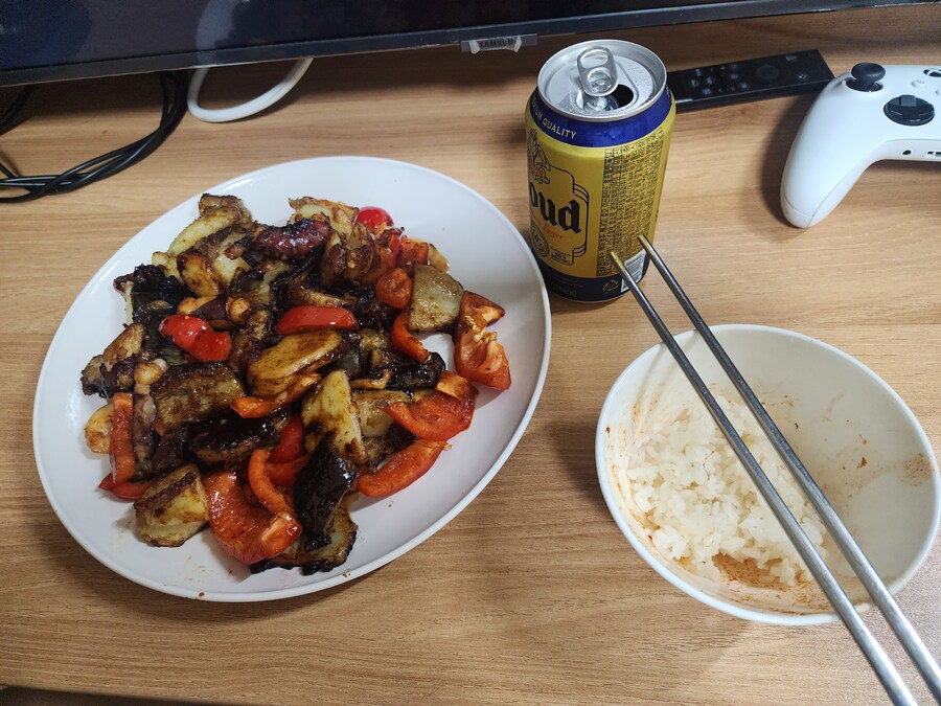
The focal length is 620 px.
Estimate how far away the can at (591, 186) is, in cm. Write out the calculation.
Endpoints: (600, 39), (600, 301)
Actual size ~ 13.1 cm
Apparent size = 301 - 39 = 262 px
Depth = focal length * actual size / apparent size = 620 * 13.1 / 262 = 31.0 cm
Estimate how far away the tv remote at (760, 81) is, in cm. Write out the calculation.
Endpoints: (671, 91), (829, 68)
Actual size ~ 11.0 cm
Apparent size = sqrt((829 - 671)**2 + (91 - 68)**2) = 160 px
Depth = focal length * actual size / apparent size = 620 * 11.0 / 160 = 42.6 cm
